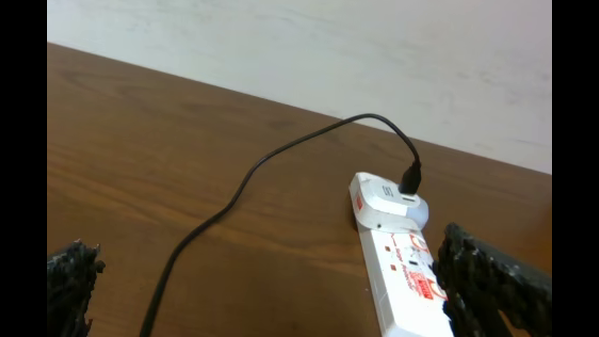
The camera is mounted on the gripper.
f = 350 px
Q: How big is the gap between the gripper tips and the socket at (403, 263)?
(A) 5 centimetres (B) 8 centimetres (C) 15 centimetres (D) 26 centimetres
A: (D) 26 centimetres
